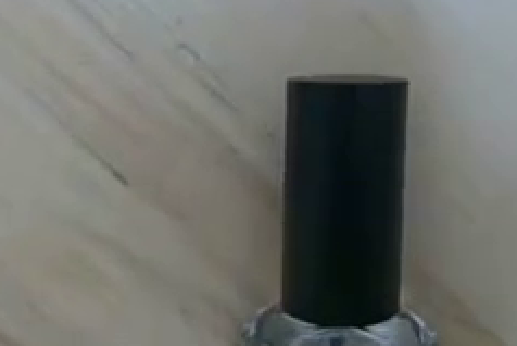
> How far does the black cap extend at its longest?
3cm
> Find the distance between the black cap and the camera.
8cm
